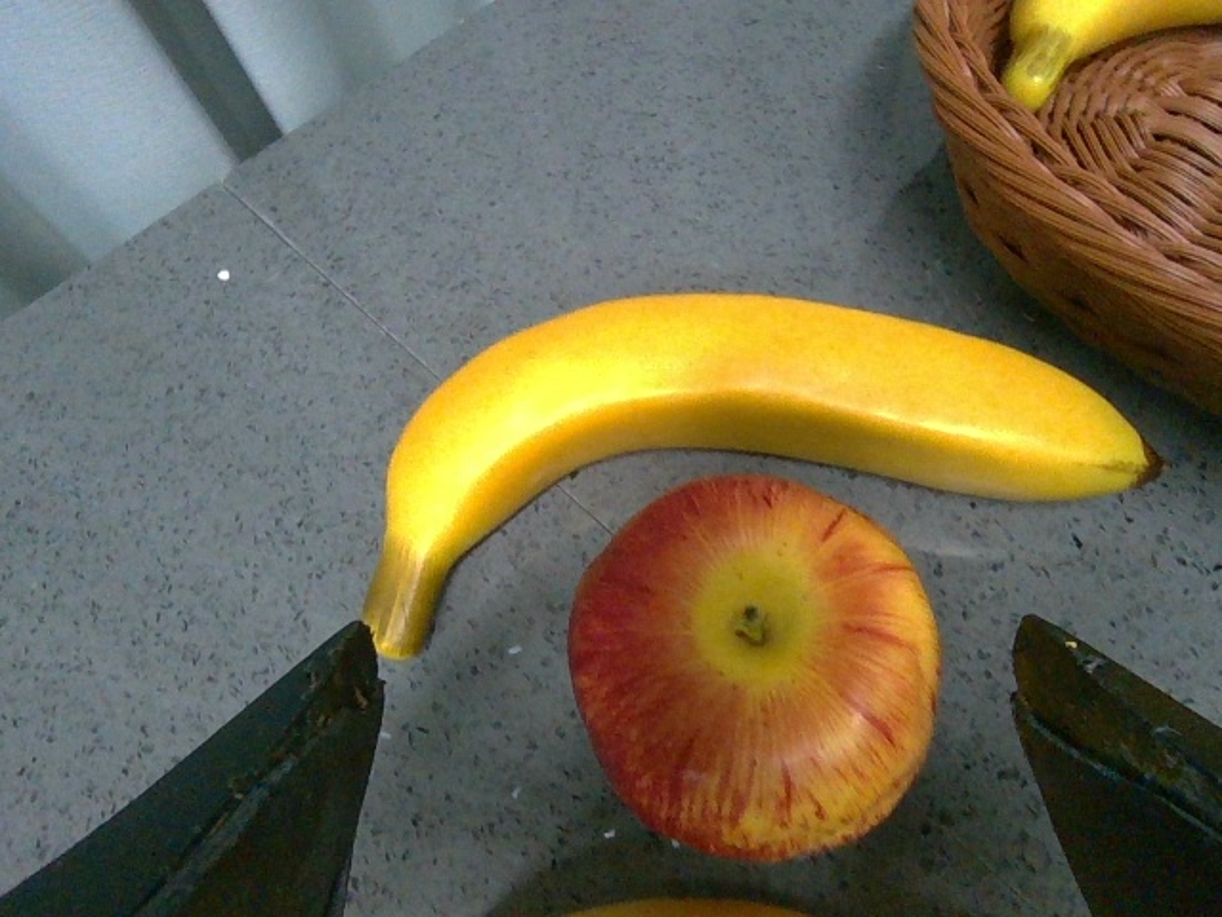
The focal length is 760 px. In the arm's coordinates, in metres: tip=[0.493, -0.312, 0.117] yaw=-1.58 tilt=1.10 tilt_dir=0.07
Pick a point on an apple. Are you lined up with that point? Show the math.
Apple: pixel (757, 654)
Going straight down, the gripper lands at: (694, 669)
Error right in the image ≈ 0.010 m
Error up in the image ≈ 0.003 m
Image right, in the arm's axes = (cos(yaw), sin(yaw)) = (cos(-1.58), sin(-1.58)) = (-0.009, -1.000)
Image up, in the arm's axes = (-sin(yaw), cos(yaw)) = (1.000, -0.009)
Move = error right × image right + error up × image up = 0.010 × (-0.009, -1.000) + 0.003 × (1.000, -0.009) = (0.003, -0.010) m
New position = tip + move = (0.493, -0.312) + (0.003, -0.010) = (0.496, -0.322) m
Distance to move = √(0.003² + (-0.010)²) = 0.010 m
Lined up (within 0.02 m)? 0.010 < 0.02, so yes
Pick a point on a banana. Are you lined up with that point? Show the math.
Banana: pixel (825, 383)
Going straight down, the gripper lands at: (694, 669)
Error right in the image ≈ 0.034 m
Error up in the image ≈ 0.078 m
Image right, in the arm's axes = (cos(yaw), sin(yaw)) = (cos(-1.58), sin(-1.58)) = (-0.009, -1.000)
Image up, in the arm's axes = (-sin(yaw), cos(yaw)) = (1.000, -0.009)
Move = error right × image right + error up × image up = 0.034 × (-0.009, -1.000) + 0.078 × (1.000, -0.009) = (0.078, -0.035) m
New position = tip + move = (0.493, -0.312) + (0.078, -0.035) = (0.571, -0.347) m
Distance to move = √(0.078² + (-0.035)²) = 0.085 m
Lined up (within 0.02 m)? 0.085 ≥ 0.02, so no
